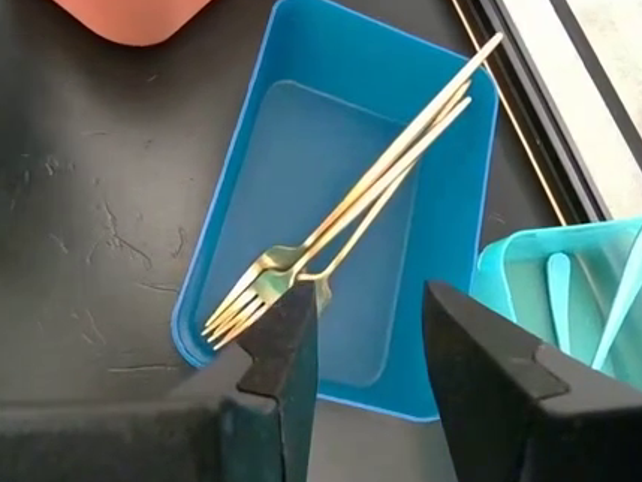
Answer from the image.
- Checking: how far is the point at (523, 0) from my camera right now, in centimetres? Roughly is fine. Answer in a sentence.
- Relative to the camera, the point at (523, 0) sits at a depth of 159 cm.
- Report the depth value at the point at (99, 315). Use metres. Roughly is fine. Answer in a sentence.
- The camera sees the point at (99, 315) at a depth of 0.24 m.
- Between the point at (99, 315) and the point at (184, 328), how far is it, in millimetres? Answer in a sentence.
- The straight-line distance between the point at (184, 328) and the point at (99, 315) is 68 mm.
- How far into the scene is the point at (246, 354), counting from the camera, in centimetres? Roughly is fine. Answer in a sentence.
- In camera coordinates, the point at (246, 354) has a depth of 7 cm.
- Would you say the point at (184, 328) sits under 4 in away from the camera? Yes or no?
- No
